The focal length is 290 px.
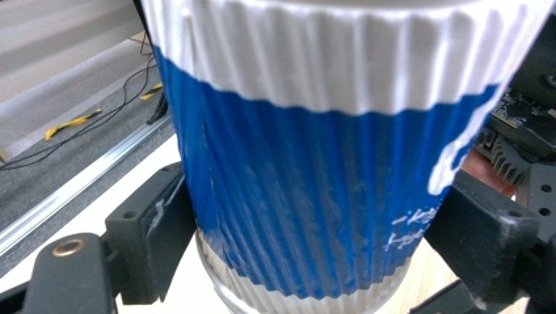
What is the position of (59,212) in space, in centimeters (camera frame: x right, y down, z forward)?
(-84.0, 21.4, 108.4)

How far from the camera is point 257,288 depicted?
75 millimetres

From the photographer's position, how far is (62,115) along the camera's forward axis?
1.48m

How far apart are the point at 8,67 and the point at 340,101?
163.8 centimetres

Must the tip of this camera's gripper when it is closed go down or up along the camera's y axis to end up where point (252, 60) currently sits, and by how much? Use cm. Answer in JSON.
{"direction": "up", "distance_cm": 2.2}

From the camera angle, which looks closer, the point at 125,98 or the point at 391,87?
the point at 391,87

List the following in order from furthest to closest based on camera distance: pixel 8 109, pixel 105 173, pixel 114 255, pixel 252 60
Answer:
pixel 8 109 → pixel 105 173 → pixel 114 255 → pixel 252 60

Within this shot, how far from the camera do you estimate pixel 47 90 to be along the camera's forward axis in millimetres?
1560

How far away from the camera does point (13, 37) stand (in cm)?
115.0

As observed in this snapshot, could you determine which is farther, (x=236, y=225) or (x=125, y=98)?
(x=125, y=98)

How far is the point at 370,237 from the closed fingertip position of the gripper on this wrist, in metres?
0.05

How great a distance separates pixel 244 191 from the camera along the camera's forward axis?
2.25 inches

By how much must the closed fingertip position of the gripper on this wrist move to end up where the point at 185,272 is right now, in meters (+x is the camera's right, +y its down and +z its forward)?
(-0.131, 0.144, 0.256)

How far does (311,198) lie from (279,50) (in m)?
0.03

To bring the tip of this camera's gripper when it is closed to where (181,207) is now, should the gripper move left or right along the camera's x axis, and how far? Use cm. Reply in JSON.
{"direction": "left", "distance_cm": 3.6}

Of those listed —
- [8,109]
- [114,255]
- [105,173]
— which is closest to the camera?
[114,255]

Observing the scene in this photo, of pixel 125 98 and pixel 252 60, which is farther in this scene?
pixel 125 98

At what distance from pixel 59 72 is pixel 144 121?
43.7 cm

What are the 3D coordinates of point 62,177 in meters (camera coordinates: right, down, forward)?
(-0.934, 0.087, 1.220)

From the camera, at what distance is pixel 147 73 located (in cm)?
179.7

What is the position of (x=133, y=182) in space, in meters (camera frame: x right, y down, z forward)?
(-0.236, 0.041, 0.460)

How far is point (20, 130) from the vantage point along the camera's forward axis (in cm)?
138.7

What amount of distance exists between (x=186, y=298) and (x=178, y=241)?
12.65 inches

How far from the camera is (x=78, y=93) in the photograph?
1616 millimetres

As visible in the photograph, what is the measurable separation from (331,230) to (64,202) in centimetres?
136.3

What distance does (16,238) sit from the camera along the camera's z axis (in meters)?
1.00
